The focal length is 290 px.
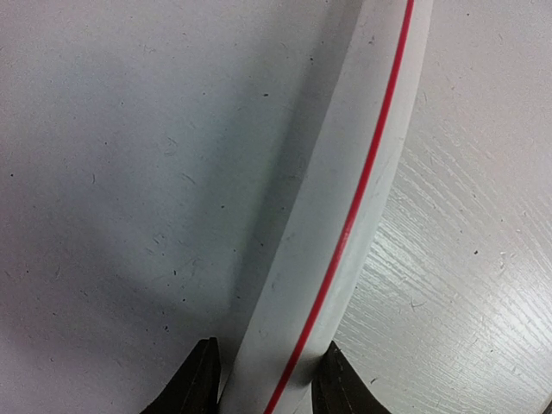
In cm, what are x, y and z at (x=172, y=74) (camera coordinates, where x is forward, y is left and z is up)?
(9.0, 3.3, 4.3)

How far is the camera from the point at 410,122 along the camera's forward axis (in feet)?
0.31

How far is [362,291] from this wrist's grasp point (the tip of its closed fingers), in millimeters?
38

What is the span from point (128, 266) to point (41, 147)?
0.187ft

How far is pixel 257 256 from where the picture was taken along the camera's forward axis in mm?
94

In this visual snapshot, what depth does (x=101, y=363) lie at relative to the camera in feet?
0.30

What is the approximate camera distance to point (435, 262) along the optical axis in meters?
0.10

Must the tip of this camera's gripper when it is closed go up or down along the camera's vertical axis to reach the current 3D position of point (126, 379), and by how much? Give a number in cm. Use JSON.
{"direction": "down", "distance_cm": 1.8}

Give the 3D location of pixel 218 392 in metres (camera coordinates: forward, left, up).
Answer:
(0.091, 0.018, -0.070)

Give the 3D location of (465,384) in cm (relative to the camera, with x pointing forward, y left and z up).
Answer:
(10.2, -9.6, -8.9)

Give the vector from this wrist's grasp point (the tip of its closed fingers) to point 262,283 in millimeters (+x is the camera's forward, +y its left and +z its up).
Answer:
(0, 2, 25)

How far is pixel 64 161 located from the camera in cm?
8.8

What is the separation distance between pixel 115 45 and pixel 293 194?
86 millimetres

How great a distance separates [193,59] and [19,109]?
0.252 feet

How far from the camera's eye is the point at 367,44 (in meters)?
0.09

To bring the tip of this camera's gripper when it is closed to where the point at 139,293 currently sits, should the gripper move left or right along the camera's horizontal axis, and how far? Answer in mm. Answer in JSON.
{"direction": "left", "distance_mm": 45}

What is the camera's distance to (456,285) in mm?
99

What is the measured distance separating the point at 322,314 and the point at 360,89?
0.234 feet

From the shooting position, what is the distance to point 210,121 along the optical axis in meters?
0.09

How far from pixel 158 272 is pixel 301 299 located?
0.05 metres

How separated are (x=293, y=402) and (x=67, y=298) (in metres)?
0.09

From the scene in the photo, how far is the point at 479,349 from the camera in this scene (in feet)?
0.33
